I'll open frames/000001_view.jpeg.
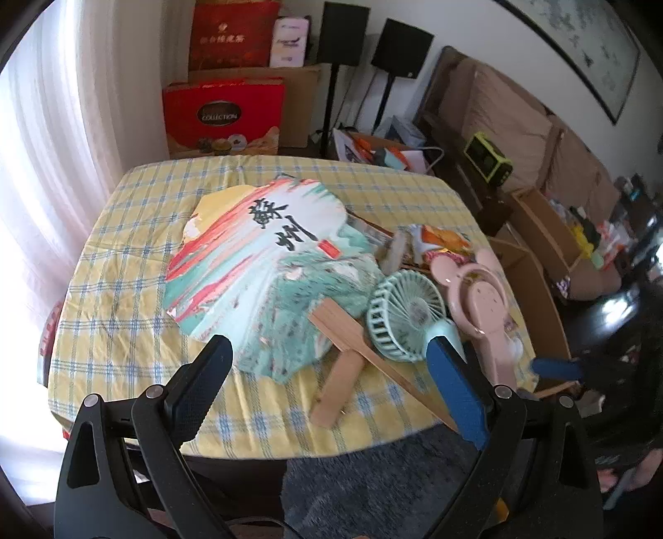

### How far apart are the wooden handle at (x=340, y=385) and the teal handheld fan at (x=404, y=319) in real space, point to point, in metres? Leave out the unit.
0.076

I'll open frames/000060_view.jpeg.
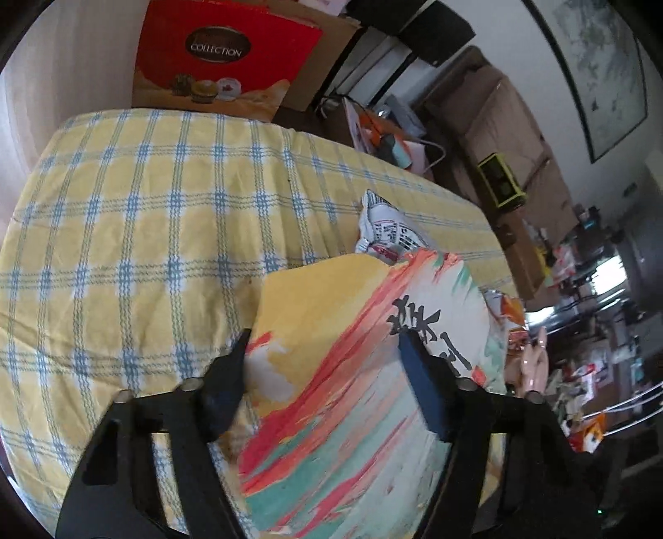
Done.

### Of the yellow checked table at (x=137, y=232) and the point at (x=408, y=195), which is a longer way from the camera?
point at (x=408, y=195)

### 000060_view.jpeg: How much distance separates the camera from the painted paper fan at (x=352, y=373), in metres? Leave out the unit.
0.107

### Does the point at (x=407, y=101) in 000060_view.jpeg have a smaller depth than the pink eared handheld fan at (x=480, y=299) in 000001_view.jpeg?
no

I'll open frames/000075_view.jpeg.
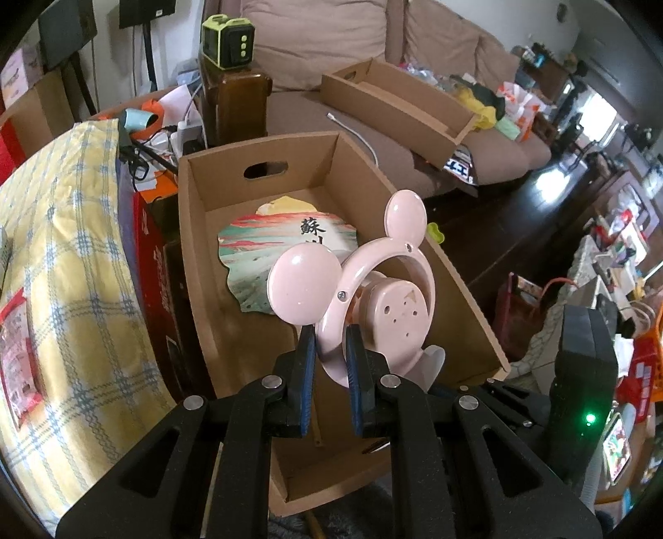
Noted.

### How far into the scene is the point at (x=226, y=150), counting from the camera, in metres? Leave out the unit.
0.293

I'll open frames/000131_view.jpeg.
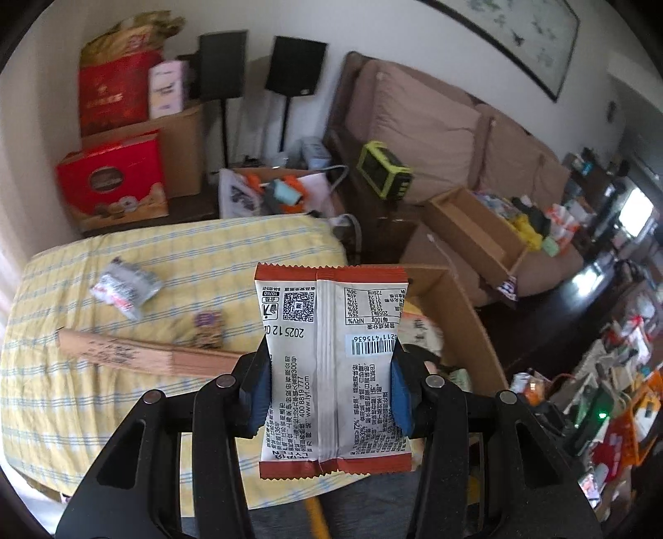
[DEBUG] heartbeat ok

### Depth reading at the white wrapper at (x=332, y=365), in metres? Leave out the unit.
0.091

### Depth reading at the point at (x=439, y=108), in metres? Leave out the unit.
0.795

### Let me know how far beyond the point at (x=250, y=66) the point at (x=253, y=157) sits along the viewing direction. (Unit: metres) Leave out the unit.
0.308

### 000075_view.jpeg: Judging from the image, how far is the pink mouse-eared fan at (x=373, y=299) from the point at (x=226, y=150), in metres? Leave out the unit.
0.289

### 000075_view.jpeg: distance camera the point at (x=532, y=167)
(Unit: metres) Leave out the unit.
0.958

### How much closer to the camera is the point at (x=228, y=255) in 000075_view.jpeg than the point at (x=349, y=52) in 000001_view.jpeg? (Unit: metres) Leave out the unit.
0.268

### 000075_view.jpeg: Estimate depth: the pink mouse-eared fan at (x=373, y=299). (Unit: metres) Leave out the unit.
0.118

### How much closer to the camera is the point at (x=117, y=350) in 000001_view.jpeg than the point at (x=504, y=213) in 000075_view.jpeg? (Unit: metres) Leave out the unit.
1.031

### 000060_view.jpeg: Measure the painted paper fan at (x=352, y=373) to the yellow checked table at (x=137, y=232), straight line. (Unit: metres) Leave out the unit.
0.136

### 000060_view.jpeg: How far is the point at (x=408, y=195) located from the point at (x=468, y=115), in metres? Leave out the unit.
0.813

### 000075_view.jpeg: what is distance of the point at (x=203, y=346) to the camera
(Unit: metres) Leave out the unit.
0.164

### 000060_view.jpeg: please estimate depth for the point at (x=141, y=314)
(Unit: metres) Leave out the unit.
0.100

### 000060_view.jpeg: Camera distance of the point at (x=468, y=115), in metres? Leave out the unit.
0.738

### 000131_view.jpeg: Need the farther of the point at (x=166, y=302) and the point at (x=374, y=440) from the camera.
point at (x=166, y=302)

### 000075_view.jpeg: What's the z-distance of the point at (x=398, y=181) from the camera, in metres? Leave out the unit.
0.515

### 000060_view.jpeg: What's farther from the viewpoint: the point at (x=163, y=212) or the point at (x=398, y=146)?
point at (x=398, y=146)

